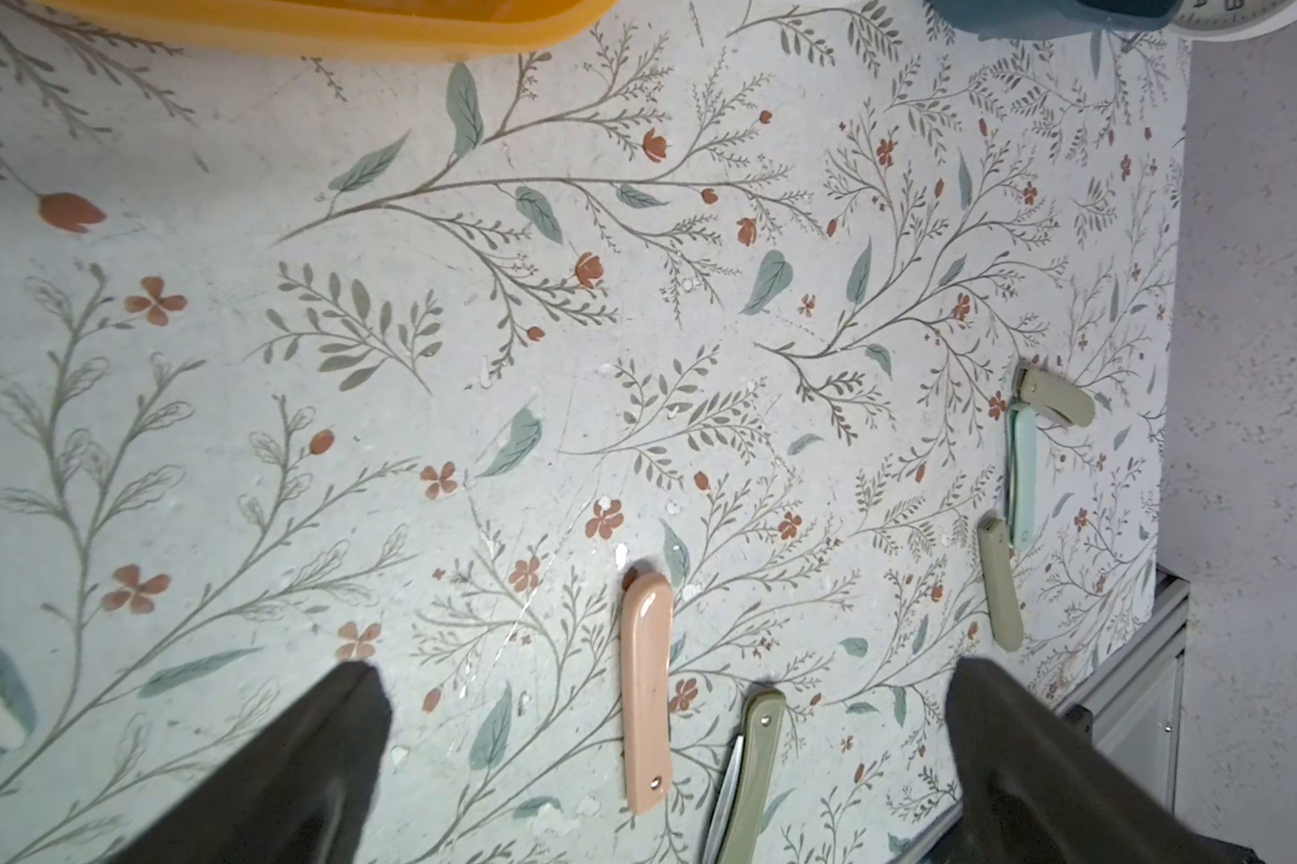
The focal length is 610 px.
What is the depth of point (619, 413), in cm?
24.6
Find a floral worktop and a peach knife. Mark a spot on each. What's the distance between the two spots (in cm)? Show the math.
Floral worktop: at (229, 337), depth ≈ 17.4 cm
Peach knife: at (646, 703), depth ≈ 26.2 cm
Difference in the image plane ≈ 18.5 cm
Depth difference = 26.2 - 17.4 = 8.8 cm
Distance = sqrt(difference in the image plane^2 + depth difference^2) = sqrt(18.5^2 + 8.8^2) = 20.5 cm
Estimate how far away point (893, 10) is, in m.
0.306
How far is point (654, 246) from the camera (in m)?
0.245
